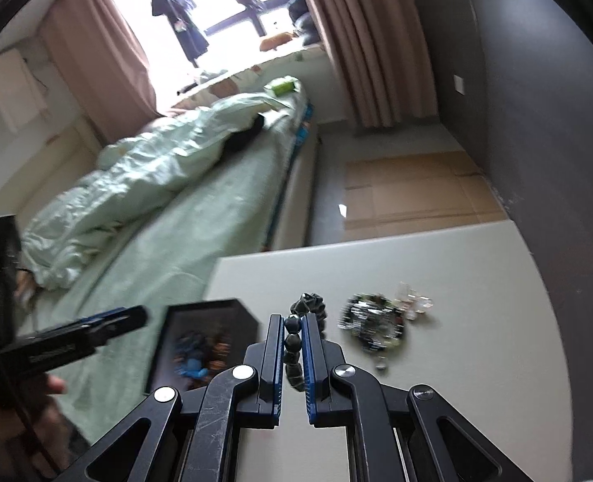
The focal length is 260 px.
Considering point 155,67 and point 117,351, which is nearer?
point 117,351

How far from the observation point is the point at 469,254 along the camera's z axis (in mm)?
245

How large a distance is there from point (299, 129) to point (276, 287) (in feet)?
2.90

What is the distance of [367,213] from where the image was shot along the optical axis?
99.7 centimetres

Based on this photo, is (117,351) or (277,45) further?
(277,45)

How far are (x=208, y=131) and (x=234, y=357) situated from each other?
69.9cm

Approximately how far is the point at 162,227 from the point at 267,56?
1584 mm

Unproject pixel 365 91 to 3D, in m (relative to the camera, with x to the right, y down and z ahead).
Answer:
(0.395, -0.861, 1.244)

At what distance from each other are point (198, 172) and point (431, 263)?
24.33 inches

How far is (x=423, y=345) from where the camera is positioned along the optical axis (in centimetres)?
20.3

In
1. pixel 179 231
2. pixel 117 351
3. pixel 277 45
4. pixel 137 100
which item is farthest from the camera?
pixel 277 45

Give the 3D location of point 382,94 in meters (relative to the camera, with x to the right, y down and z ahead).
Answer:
(0.488, -0.844, 1.228)

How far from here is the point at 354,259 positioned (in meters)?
0.30

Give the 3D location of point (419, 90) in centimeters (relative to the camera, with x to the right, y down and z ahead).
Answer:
(72.6, -90.0, 119.0)

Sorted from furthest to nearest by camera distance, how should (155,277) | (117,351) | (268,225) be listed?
(268,225), (155,277), (117,351)

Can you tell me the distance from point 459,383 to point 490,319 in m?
0.07

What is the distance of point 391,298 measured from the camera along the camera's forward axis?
0.25 m

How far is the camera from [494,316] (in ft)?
0.61

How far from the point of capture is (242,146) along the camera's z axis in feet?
2.36

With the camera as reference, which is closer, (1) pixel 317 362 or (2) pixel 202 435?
(2) pixel 202 435

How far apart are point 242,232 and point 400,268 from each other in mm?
306

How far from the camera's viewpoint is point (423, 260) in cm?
26.6

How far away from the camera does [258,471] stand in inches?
6.27
